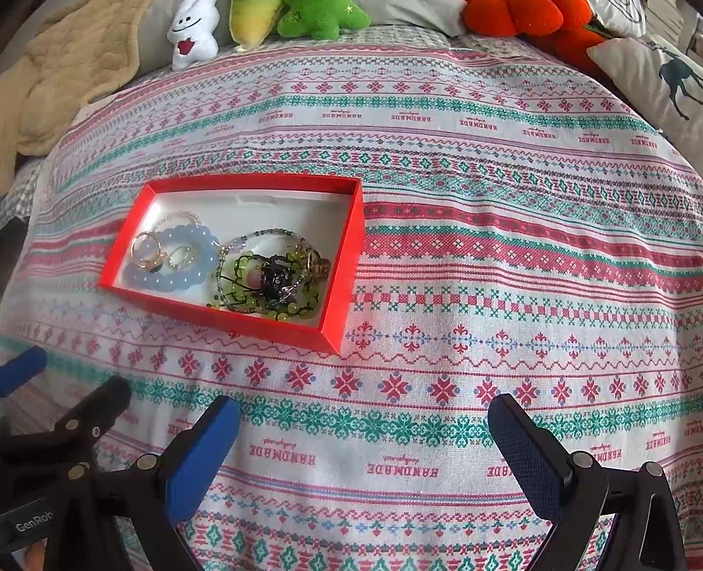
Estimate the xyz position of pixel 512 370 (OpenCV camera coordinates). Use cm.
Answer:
(10.2, 5.2, 16.5)

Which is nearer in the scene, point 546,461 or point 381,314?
point 546,461

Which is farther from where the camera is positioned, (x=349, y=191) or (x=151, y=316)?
(x=151, y=316)

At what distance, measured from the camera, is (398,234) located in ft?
0.701

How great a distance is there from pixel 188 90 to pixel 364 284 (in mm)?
397

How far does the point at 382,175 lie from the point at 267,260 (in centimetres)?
12.4

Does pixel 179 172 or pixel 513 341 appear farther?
pixel 179 172

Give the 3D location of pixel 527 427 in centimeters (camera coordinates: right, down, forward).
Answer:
(5.1, 4.0, 6.9)

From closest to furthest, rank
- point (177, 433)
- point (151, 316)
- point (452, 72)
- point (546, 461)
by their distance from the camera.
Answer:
point (546, 461)
point (177, 433)
point (151, 316)
point (452, 72)

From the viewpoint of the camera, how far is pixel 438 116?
271 mm

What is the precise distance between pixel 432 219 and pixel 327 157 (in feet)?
0.370

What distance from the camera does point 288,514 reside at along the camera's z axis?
13.6 centimetres

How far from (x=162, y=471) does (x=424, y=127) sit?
0.325 metres

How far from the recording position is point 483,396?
159mm

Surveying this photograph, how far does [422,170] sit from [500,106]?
14.9 centimetres

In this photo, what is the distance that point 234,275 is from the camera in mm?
174

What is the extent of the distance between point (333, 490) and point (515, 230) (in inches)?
8.75

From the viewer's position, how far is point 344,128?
10.84 inches

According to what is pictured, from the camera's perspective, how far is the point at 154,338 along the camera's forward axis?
0.648ft

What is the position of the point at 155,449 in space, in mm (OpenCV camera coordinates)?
(-144, 113, 157)

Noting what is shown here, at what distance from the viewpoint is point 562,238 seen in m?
0.203

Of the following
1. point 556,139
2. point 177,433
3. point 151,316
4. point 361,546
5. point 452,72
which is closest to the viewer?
point 361,546

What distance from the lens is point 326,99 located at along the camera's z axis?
0.289m
